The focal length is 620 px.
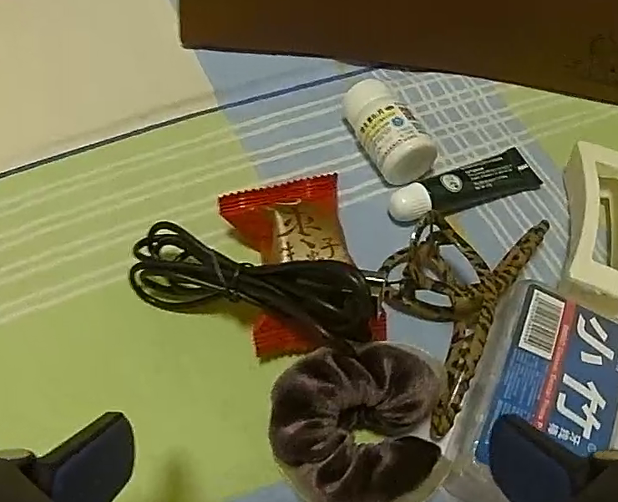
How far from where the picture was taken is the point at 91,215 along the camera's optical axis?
25.8cm

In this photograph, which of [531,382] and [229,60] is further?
[229,60]

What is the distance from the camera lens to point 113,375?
22.1 cm

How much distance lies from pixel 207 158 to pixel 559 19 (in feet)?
0.633

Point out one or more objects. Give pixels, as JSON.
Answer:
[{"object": "purple scrunchie", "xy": [357, 405]}]

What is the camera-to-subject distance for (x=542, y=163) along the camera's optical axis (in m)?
0.304

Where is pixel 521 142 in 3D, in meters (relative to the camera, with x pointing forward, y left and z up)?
(0.311, -0.111, 0.058)

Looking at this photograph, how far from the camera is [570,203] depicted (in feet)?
0.921

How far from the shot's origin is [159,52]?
1.029 feet

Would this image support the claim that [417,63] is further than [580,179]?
Yes

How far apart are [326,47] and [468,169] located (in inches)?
4.00

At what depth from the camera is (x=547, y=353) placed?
211 millimetres

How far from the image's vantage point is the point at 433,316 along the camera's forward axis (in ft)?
0.804

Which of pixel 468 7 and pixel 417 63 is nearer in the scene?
pixel 468 7

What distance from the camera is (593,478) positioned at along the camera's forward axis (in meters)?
0.094

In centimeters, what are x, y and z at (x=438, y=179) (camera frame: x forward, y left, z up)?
(27.2, -5.7, 3.2)

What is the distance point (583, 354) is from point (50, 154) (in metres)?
0.244

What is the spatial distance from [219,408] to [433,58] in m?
0.214
